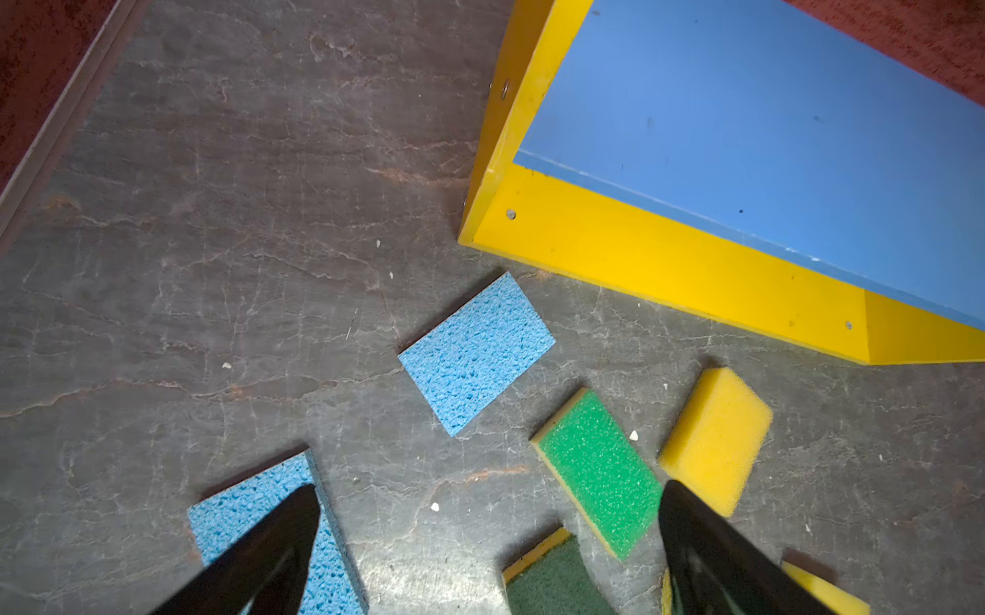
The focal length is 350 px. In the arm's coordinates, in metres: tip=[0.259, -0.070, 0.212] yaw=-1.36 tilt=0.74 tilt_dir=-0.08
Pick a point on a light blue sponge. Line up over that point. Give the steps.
Light blue sponge: at (463, 364)
Spot straight below the gripper: (427, 428)
Offset right in the image ≈ 0.026 m
Offset up in the image ≈ 0.049 m
Image right, in the arm's axes = (cos(yaw), sin(yaw)) = (cos(-1.36), sin(-1.36)) = (0.209, -0.978)
Image up, in the arm's axes = (-sin(yaw), cos(yaw)) = (0.978, 0.209)
Move = offset right · image right + offset up · image up = 0.026 · (0.209, -0.978) + 0.049 · (0.978, 0.209) = (0.053, -0.015) m
Goal = tip + move = (0.259, -0.070) + (0.053, -0.015) = (0.312, -0.085) m
Distance to move = √(0.053² + (-0.015)²) = 0.055 m
Lined up before the move (within 0.02 m)? 0.055 ≥ 0.02, so no
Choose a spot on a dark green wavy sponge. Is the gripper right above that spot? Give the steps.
Dark green wavy sponge: at (549, 581)
Spot straight below the gripper: (427, 428)
Offset right in the image ≈ 0.094 m
Offset up in the image ≈ -0.106 m
Image right, in the arm's axes = (cos(yaw), sin(yaw)) = (cos(-1.36), sin(-1.36)) = (0.209, -0.978)
Image up, in the arm's axes = (-sin(yaw), cos(yaw)) = (0.978, 0.209)
Move = offset right · image right + offset up · image up = 0.094 · (0.209, -0.978) + (-0.106) · (0.978, 0.209) = (-0.084, -0.114) m
Goal = tip + move = (0.259, -0.070) + (-0.084, -0.114) = (0.175, -0.184) m
Distance to move = √((-0.084)² + (-0.114)²) = 0.142 m
Lined up (within 0.02 m)? 0.142 ≥ 0.02, so no
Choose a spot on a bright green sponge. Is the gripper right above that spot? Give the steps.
Bright green sponge: at (593, 459)
Spot straight below the gripper: (427, 428)
Offset right in the image ≈ 0.138 m
Offset up in the image ≈ -0.025 m
Image right, in the arm's axes = (cos(yaw), sin(yaw)) = (cos(-1.36), sin(-1.36)) = (0.209, -0.978)
Image up, in the arm's axes = (-sin(yaw), cos(yaw)) = (0.978, 0.209)
Move = offset right · image right + offset up · image up = 0.138 · (0.209, -0.978) + (-0.025) · (0.978, 0.209) = (0.004, -0.140) m
Goal = tip + move = (0.259, -0.070) + (0.004, -0.140) = (0.263, -0.210) m
Distance to move = √(0.004² + (-0.140)²) = 0.140 m
Lined up (within 0.02 m)? 0.140 ≥ 0.02, so no
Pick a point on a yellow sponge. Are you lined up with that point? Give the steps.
Yellow sponge: at (709, 453)
Spot straight below the gripper: (427, 428)
Offset right in the image ≈ 0.252 m
Offset up in the image ≈ -0.024 m
Image right, in the arm's axes = (cos(yaw), sin(yaw)) = (cos(-1.36), sin(-1.36)) = (0.209, -0.978)
Image up, in the arm's axes = (-sin(yaw), cos(yaw)) = (0.978, 0.209)
Move = offset right · image right + offset up · image up = 0.252 · (0.209, -0.978) + (-0.024) · (0.978, 0.209) = (0.029, -0.251) m
Goal = tip + move = (0.259, -0.070) + (0.029, -0.251) = (0.288, -0.321) m
Distance to move = √(0.029² + (-0.251)²) = 0.253 m
Lined up (within 0.02 m)? 0.253 ≥ 0.02, so no
